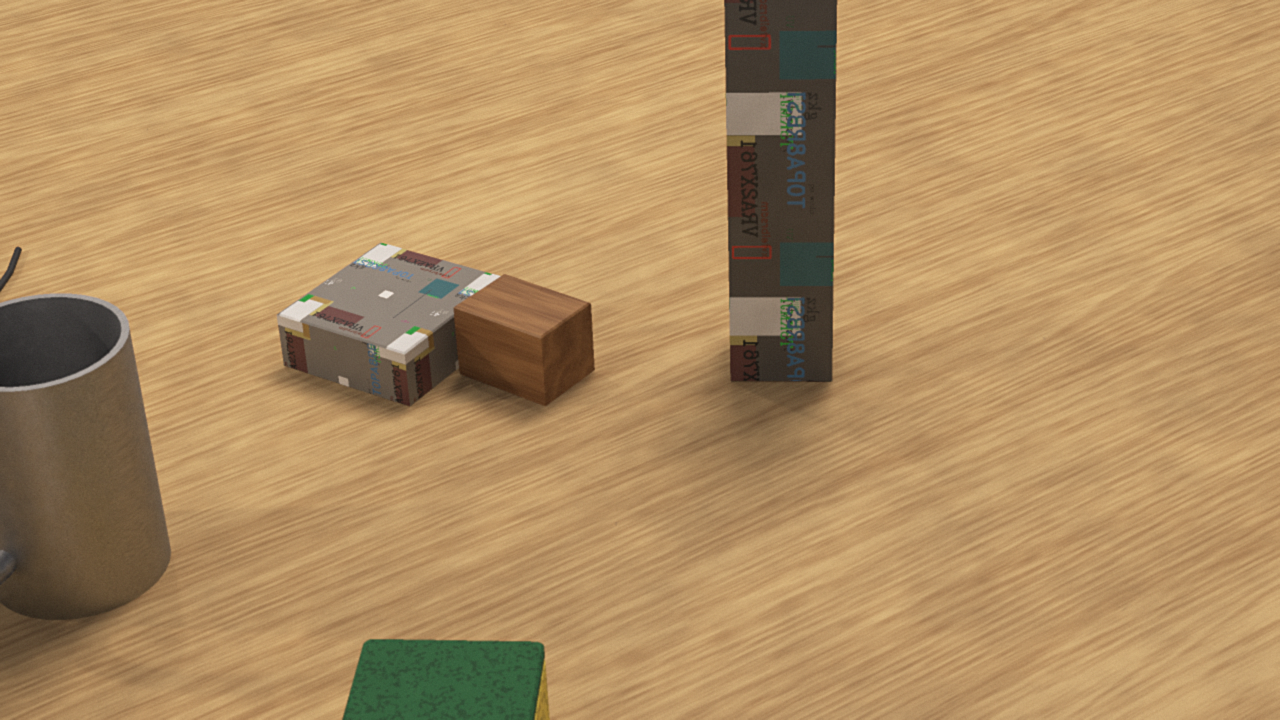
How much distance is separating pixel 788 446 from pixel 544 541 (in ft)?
0.41

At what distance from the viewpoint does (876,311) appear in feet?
3.43

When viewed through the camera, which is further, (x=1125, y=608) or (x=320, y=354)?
(x=320, y=354)

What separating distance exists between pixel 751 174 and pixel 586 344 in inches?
4.67

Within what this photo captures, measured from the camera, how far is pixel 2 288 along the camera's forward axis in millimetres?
1093

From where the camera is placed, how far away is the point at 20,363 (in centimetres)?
87.5

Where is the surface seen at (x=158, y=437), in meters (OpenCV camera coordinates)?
(-0.218, 0.035, 0.972)

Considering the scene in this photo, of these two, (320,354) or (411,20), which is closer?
(320,354)

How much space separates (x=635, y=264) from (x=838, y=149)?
0.17m

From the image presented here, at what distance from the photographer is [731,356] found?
0.99 m

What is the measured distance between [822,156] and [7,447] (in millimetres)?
361

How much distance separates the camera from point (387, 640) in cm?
78.0

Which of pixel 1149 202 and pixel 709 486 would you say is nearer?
pixel 709 486

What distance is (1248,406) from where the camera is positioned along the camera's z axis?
0.96m

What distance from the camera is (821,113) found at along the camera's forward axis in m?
0.92

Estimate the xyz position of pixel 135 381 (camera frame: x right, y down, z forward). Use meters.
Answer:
(-0.199, 0.008, 0.845)

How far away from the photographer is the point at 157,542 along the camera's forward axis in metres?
0.88
